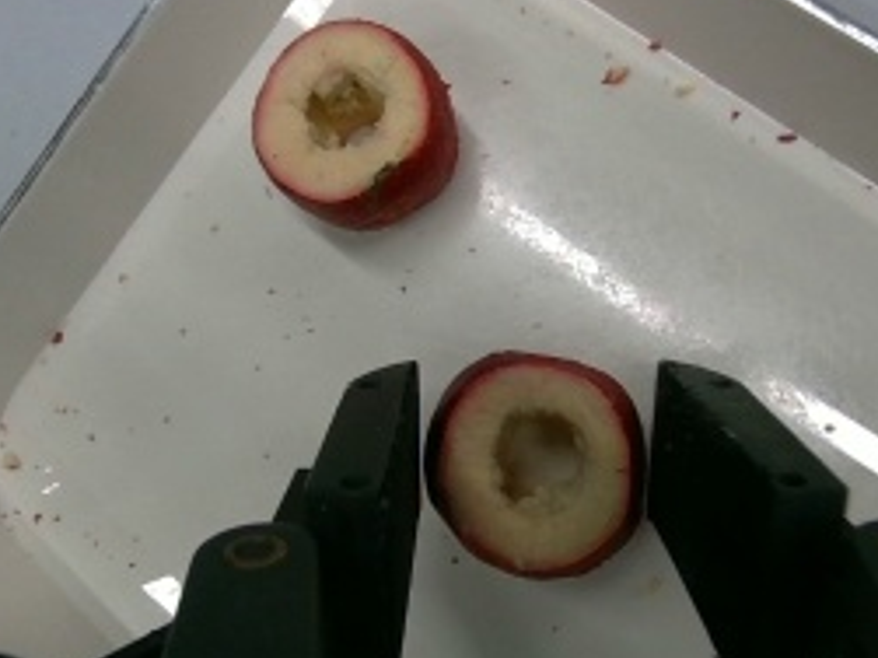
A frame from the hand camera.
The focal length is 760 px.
Prompt: How far is the white tray at column 767, row 215 away from the round apple slice at column 351, row 117?
Response: 2.5 inches

Prompt: What's the z-distance of the white tray from the camera?
Response: Approximately 4.4 inches.

Prompt: Tell me the width of the round apple slice at column 351, row 117 in the real world.
Response: Looks like 1.2 inches.

Prompt: How far from the camera would you say the round apple slice at column 351, row 117 is?
Response: It's roughly 4.5 inches from the lens.

